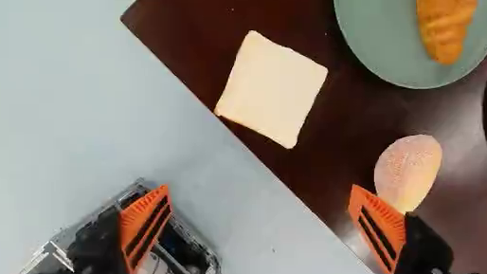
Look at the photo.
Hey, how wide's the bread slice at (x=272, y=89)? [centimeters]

Approximately 11cm.

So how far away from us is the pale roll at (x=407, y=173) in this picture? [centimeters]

Roughly 28cm.

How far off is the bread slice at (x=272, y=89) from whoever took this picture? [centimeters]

The camera is 28cm from the bread slice at (x=272, y=89).

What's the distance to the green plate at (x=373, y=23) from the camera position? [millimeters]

Approximately 295mm.

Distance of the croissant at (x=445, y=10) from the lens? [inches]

11in.

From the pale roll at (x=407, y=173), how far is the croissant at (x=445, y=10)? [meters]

They're about 0.20m apart.

